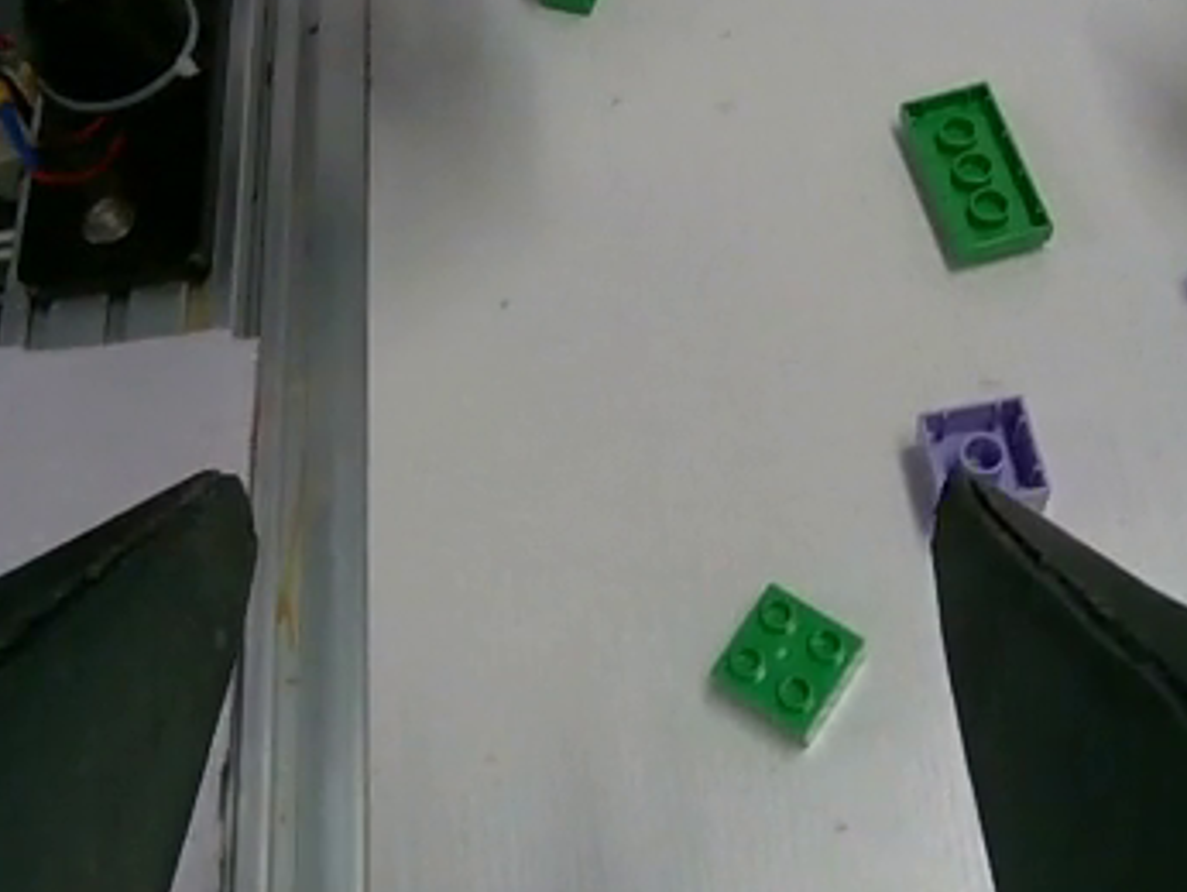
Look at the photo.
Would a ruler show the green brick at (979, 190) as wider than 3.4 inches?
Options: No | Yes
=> No
